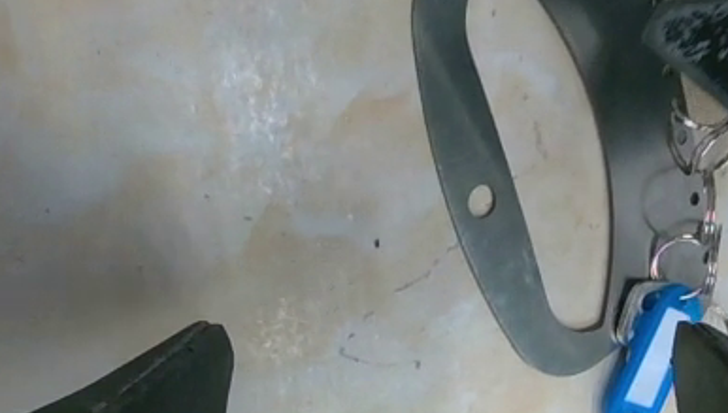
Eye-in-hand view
From the camera's viewpoint, the closer of point [336, 302] and point [46, 251] is point [46, 251].
Comparing point [434, 302] with point [144, 329], the object at greater depth is point [434, 302].
Measured from the camera, the farther of point [229, 108] and point [608, 225] is point [608, 225].
Measured in 3D, the distance from point [46, 251] to point [434, 302] is nine centimetres.
In the real scene, point [144, 329] and point [491, 142] are separated by nine centimetres, point to point.
As the crow flies, point [229, 108] to point [336, 302] is five centimetres.
